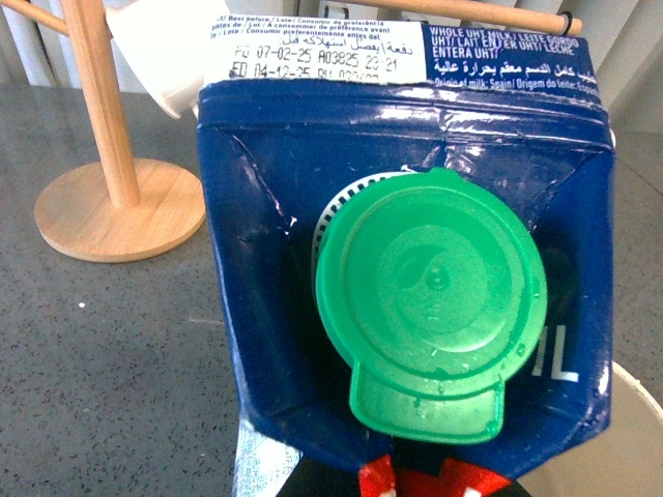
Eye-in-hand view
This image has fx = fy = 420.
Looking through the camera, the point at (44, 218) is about 303 millimeters away.
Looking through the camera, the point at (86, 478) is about 200 millimeters away.
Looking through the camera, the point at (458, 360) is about 59 millimeters away.
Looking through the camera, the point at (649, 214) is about 485 millimeters away.
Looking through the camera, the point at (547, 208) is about 79 millimeters away.
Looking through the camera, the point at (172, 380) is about 244 millimeters away.
